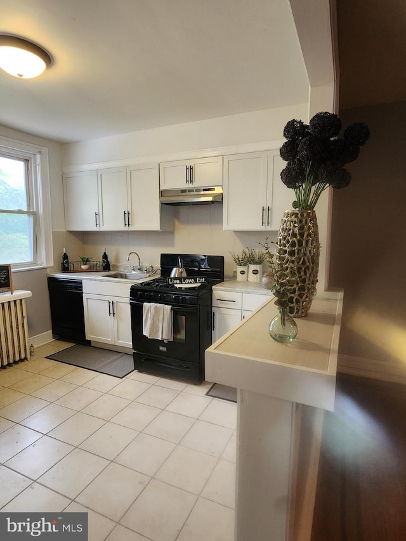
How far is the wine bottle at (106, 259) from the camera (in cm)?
402.3
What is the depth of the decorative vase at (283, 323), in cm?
98.6
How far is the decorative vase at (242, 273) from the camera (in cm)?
320.3
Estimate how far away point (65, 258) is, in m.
3.975
